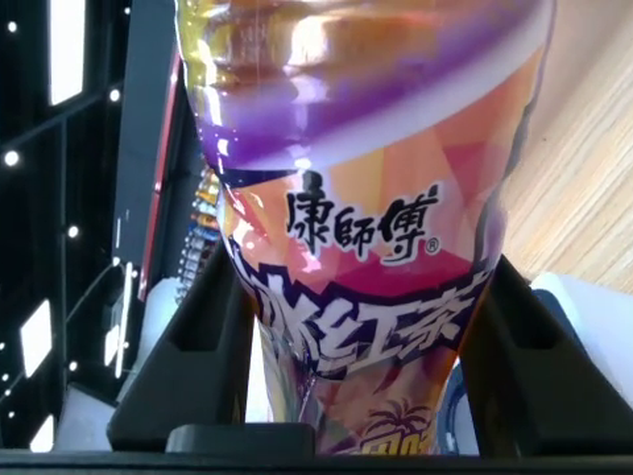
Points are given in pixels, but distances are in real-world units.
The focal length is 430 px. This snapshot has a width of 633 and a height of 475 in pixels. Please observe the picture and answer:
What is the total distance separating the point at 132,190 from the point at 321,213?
236.2 centimetres

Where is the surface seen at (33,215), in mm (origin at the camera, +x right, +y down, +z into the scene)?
(-2109, -162, 3203)

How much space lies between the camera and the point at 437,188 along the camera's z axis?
0.066m

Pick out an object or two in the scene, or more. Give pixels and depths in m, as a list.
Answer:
- scanner [631, 350]: 0.132 m
- bottle [368, 198]: 0.066 m

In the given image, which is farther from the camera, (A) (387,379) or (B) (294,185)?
(A) (387,379)

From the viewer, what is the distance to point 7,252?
10.091ft

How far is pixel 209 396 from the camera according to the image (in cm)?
7.1

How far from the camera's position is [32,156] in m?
3.032

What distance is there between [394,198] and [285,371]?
48 millimetres

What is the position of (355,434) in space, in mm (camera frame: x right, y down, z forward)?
(9, 45, 98)

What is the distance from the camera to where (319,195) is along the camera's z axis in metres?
0.066

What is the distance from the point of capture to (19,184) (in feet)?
9.855

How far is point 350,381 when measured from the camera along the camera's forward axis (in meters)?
0.089

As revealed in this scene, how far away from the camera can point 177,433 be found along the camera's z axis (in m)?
0.063

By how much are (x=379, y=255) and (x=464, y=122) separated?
0.080ft

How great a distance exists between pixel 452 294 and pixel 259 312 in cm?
3.9

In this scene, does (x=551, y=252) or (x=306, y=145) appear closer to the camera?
(x=306, y=145)

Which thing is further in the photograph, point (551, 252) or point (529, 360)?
point (551, 252)
